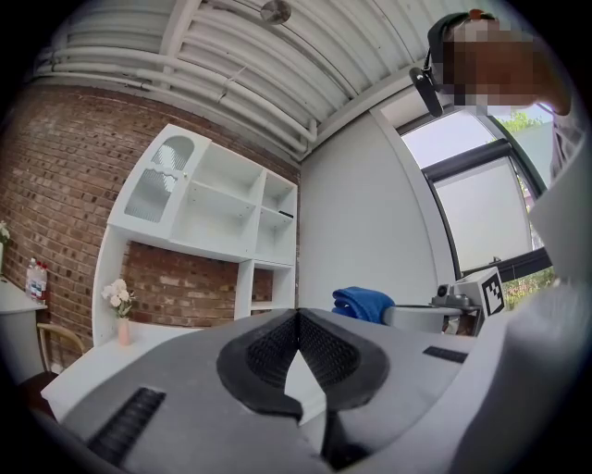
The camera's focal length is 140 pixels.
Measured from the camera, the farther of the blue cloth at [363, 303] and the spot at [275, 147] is the spot at [275, 147].
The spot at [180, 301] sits sixty-six centimetres from the camera.
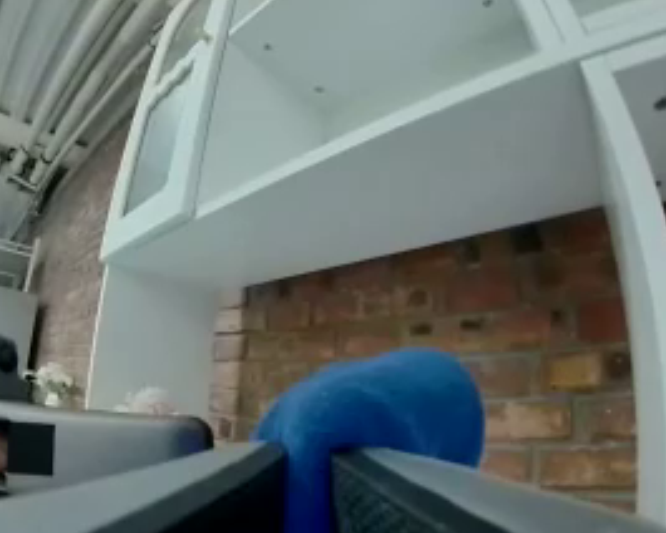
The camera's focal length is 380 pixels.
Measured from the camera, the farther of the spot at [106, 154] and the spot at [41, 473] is the spot at [106, 154].
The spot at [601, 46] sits eighteen centimetres from the camera.
